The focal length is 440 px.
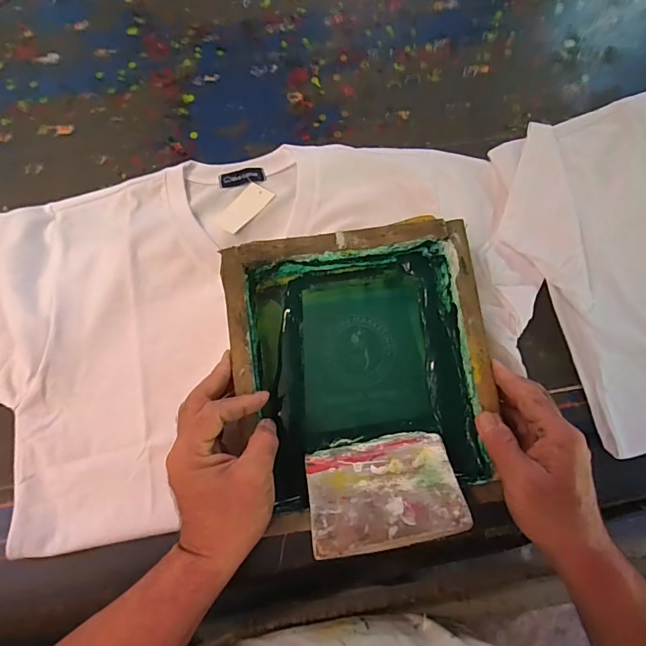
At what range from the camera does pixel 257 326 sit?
0.45 metres

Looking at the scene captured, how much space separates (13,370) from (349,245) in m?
0.37

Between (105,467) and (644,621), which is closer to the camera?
(644,621)

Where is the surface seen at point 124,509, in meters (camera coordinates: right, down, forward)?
(-0.190, 0.179, 0.424)

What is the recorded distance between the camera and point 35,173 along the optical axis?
53.2 centimetres

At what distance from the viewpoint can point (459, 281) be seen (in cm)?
42.0

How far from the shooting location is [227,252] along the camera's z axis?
0.42 meters

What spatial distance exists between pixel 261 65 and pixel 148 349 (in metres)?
0.39

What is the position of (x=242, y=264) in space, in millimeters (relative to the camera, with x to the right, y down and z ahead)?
(-78, -56, 425)

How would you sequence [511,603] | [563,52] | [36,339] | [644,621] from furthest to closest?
1. [563,52]
2. [36,339]
3. [511,603]
4. [644,621]

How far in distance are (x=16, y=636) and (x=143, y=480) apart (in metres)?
0.20

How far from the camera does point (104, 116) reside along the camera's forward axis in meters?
0.55

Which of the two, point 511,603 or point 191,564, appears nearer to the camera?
point 191,564

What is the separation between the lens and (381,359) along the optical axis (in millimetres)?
444

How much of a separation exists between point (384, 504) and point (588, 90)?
0.56m

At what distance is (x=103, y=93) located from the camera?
1.847 feet

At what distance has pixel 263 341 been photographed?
449 millimetres

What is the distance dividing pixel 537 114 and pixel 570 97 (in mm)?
52

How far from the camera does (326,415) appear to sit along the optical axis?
1.422ft

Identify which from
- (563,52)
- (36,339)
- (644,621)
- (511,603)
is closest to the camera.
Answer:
(644,621)

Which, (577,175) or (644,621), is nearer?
(644,621)

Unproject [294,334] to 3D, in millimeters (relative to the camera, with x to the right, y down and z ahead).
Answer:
(-29, 12, 453)

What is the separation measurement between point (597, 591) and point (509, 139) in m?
0.46
